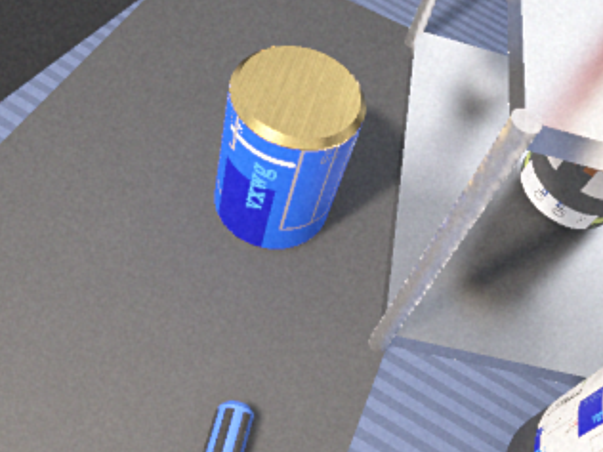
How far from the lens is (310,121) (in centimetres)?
35.3

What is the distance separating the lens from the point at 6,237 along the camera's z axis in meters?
0.413

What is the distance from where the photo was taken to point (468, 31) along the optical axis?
58.9 cm

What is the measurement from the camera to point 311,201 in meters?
0.394

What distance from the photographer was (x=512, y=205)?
1.548 ft

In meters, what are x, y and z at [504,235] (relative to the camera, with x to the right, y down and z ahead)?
(0.139, 0.006, 0.456)

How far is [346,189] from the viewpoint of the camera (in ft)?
1.550

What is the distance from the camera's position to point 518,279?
0.439m

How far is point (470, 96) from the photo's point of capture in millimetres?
523

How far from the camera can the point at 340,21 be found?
56.3 centimetres
